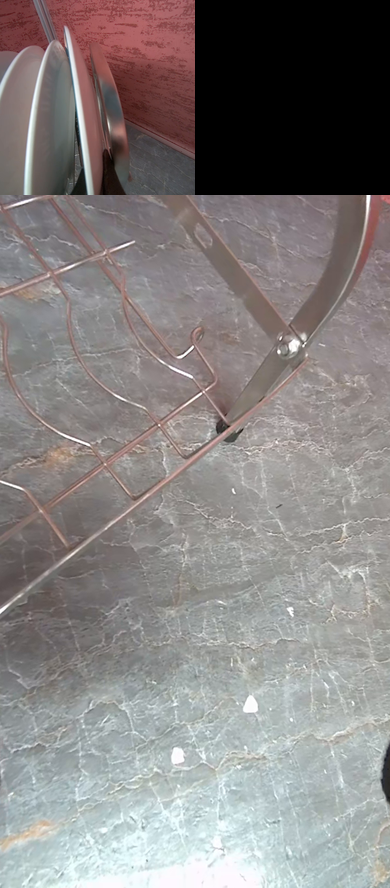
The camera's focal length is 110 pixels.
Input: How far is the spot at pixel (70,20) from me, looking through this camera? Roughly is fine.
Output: 0.39 m
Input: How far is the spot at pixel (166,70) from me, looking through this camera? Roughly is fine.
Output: 0.29 m
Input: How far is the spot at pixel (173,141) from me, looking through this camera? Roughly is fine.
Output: 0.44 m
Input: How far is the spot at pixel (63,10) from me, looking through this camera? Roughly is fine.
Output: 0.39 m
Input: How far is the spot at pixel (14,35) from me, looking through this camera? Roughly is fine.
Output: 0.40 m
